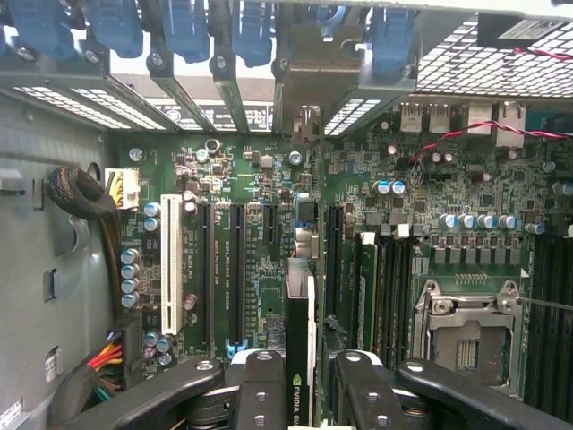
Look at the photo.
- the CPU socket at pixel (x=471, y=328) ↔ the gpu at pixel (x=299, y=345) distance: 17.2 cm
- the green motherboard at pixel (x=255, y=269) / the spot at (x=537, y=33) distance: 18.1 cm
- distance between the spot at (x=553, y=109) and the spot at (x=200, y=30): 22.2 cm
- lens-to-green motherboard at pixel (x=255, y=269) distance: 22.9 cm
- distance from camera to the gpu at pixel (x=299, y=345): 11.8 cm
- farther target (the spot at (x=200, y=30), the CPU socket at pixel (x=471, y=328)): the CPU socket at pixel (x=471, y=328)
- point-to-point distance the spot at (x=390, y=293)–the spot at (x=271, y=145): 12.4 cm
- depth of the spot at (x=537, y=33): 9.2 cm
